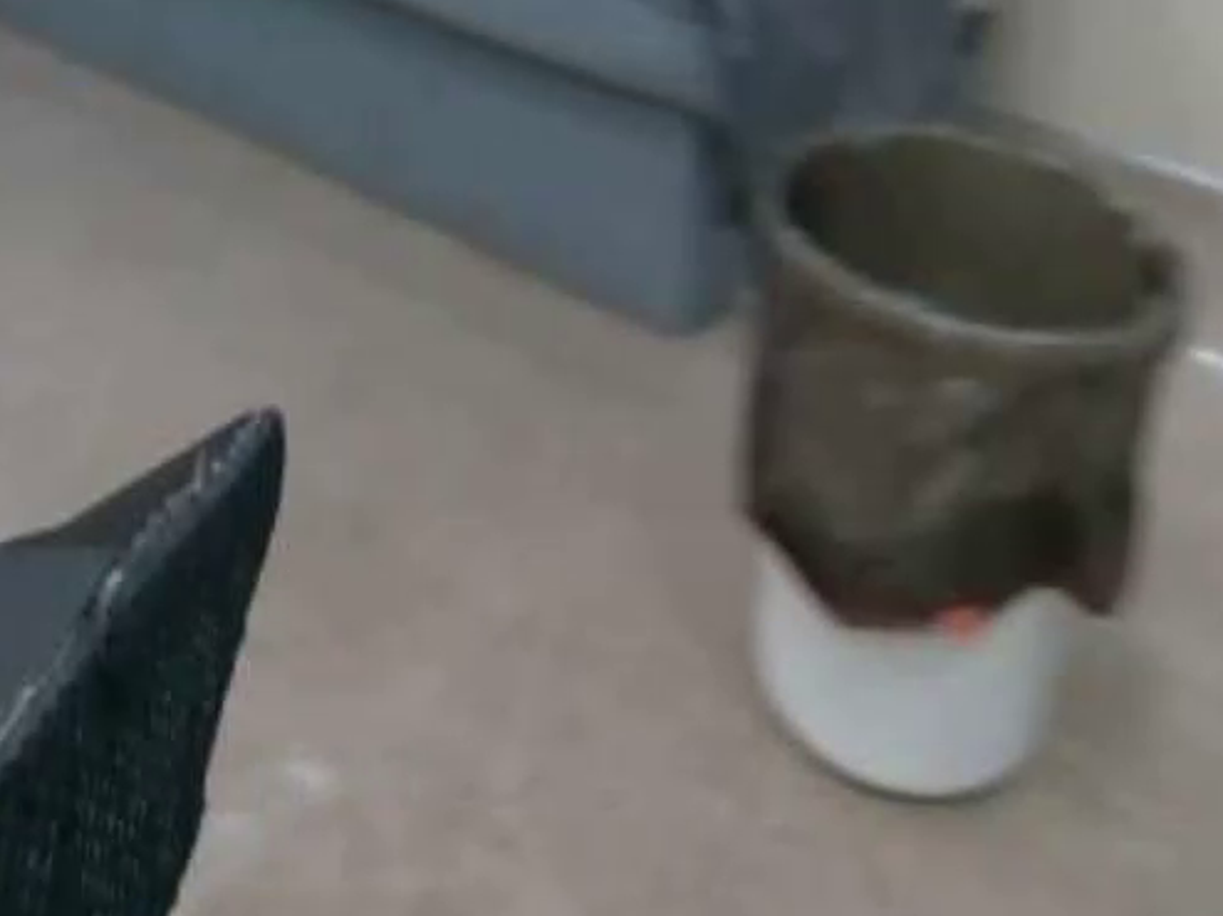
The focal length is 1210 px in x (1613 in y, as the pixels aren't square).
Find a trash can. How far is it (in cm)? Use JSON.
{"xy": [932, 558], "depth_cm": 64.5}
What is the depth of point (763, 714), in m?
0.768
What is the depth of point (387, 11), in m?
1.192
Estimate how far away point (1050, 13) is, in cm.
155.7
